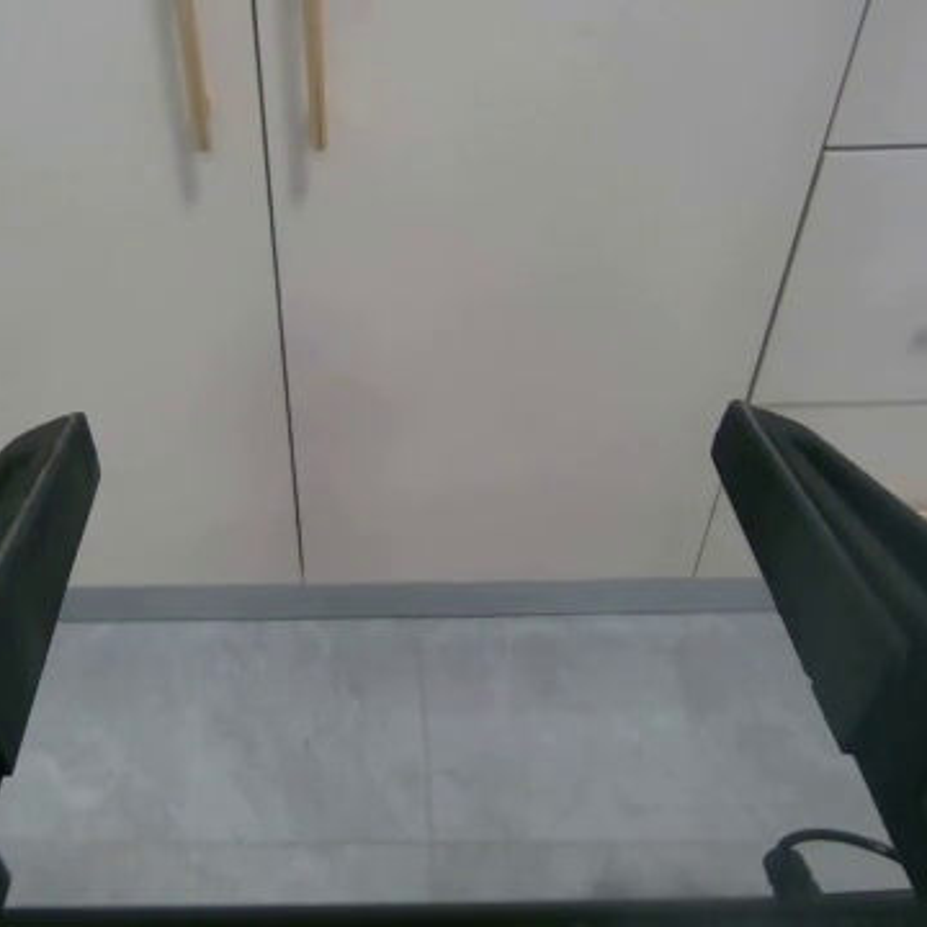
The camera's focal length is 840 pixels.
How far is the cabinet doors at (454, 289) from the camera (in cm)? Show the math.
True size ≈ 41.1 cm
Edges: (281, 289), (771, 289)
Size in pixels = 771 - 281 = 490 px
Depth = focal length · true size / size in pixels = 840 · 41.1 / 490 = 70.5 cm
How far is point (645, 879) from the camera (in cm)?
78.3
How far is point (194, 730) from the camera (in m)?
0.911
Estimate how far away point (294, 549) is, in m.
0.889
